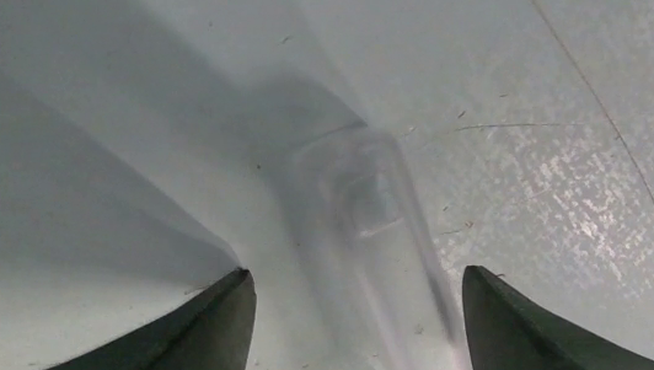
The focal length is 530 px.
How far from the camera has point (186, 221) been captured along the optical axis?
13.9 cm

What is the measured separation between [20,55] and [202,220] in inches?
2.14

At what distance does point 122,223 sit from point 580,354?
108 mm

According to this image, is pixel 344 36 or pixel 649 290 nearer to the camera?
pixel 344 36

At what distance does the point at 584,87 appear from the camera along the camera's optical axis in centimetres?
15.3

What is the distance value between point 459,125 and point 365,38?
0.04m

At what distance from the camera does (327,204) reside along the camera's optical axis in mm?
148

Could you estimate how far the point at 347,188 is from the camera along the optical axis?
0.483 feet

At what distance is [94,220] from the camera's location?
133 millimetres

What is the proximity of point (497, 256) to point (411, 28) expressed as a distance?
8.3 centimetres

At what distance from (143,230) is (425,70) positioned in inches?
3.29

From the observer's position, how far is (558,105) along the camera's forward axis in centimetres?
15.3

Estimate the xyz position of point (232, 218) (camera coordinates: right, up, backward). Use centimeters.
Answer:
(-2.5, -0.9, -14.2)

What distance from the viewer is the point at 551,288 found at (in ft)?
0.61

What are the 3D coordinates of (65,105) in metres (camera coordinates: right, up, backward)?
(-0.057, 0.017, -0.120)

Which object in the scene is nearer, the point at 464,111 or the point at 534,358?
the point at 534,358

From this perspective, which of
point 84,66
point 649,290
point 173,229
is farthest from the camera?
point 649,290

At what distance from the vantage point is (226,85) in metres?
0.13

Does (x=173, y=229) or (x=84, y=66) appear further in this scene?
(x=173, y=229)

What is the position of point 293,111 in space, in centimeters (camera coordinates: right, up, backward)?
(-0.8, 1.8, -13.4)

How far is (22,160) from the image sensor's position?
123 mm

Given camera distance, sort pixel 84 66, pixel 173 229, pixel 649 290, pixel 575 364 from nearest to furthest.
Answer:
pixel 575 364 < pixel 84 66 < pixel 173 229 < pixel 649 290

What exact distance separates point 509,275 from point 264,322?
3.34 inches
